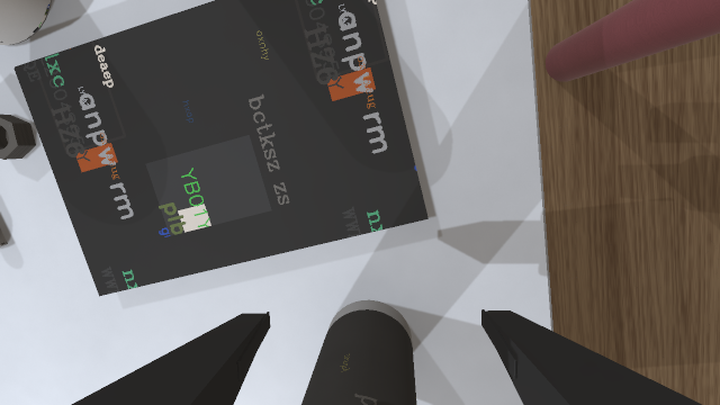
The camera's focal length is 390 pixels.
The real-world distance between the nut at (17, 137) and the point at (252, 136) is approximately 6 inches.
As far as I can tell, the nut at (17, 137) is 10 inches from the camera.
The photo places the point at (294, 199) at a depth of 10 inches.
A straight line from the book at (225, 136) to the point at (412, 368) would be 7 inches long.
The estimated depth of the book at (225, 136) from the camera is 10 inches.
